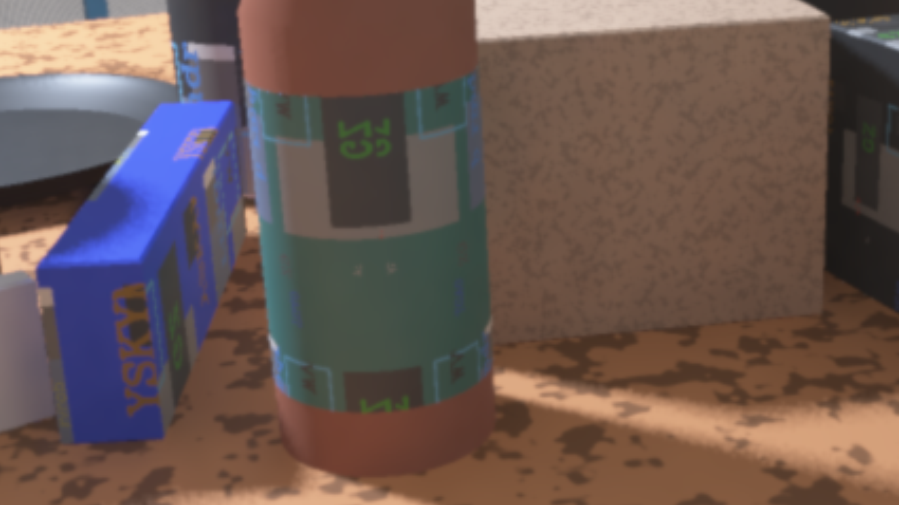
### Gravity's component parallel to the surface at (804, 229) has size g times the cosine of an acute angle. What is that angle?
0 deg.

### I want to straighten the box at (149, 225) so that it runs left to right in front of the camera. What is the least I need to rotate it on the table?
90 deg.

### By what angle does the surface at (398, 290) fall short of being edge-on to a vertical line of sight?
0 deg.

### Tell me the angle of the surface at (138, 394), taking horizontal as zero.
90 deg.

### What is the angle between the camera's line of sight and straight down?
70 deg.

